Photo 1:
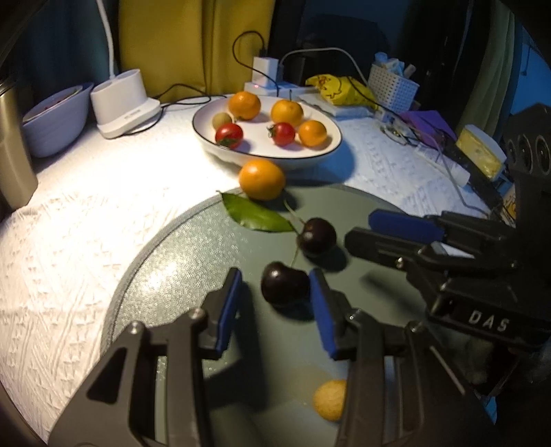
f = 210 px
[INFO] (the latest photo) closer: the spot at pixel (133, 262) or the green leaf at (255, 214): the spot at pixel (133, 262)
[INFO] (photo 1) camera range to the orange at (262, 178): 157 millimeters
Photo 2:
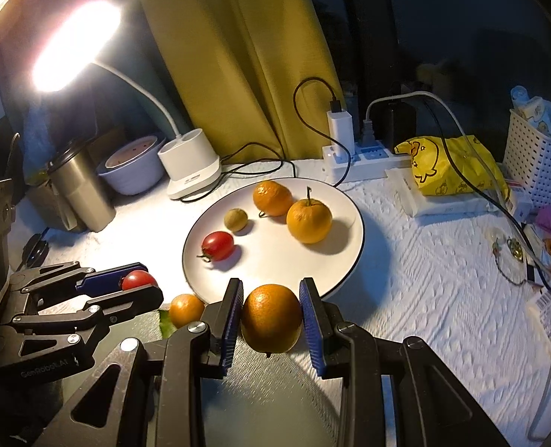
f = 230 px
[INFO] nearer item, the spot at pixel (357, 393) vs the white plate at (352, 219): the spot at pixel (357, 393)
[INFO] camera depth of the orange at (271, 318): 97 millimeters
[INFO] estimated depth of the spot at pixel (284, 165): 365 millimeters
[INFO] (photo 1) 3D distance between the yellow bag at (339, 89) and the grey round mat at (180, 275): 375 millimeters
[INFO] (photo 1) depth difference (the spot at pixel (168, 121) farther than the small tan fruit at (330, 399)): 185 millimeters
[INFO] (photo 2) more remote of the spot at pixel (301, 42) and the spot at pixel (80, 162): the spot at pixel (80, 162)
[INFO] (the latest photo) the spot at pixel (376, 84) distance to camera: 287 millimeters
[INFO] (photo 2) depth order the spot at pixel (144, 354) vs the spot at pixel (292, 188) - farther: the spot at pixel (292, 188)
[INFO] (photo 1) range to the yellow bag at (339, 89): 311 millimeters
